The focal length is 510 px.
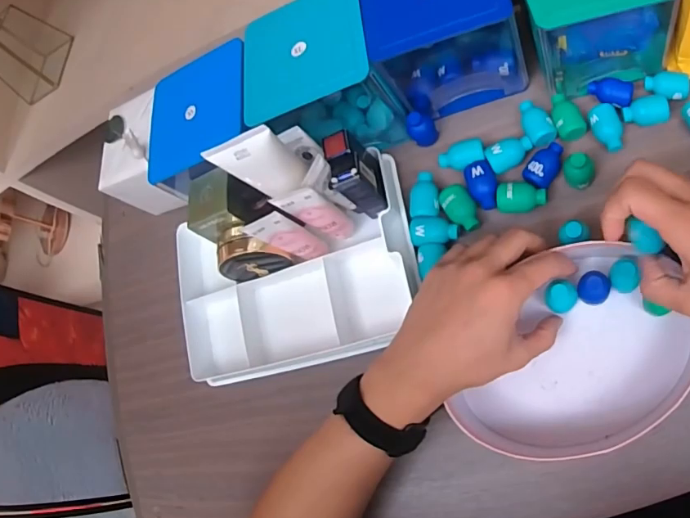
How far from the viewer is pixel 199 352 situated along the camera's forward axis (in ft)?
1.701

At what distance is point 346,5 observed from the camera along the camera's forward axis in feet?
1.322

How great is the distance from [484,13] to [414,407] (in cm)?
29.4

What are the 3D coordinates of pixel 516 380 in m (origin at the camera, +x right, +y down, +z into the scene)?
(0.134, 0.102, 0.386)

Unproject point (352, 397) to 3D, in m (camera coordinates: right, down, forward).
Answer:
(0.001, 0.099, 0.357)

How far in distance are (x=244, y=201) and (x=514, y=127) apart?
0.252 m

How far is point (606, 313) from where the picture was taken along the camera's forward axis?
0.358 metres

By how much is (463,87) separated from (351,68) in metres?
0.126

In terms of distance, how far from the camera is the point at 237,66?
445 millimetres

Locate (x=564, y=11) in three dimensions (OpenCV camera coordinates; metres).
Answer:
(0.155, -0.185, 0.315)

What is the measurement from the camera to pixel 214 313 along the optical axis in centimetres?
54.5

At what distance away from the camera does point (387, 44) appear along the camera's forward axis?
0.375 meters

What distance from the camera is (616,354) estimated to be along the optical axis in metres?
0.352

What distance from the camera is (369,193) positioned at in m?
0.426

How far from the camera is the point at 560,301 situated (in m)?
0.363

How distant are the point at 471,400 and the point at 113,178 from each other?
1.450 feet
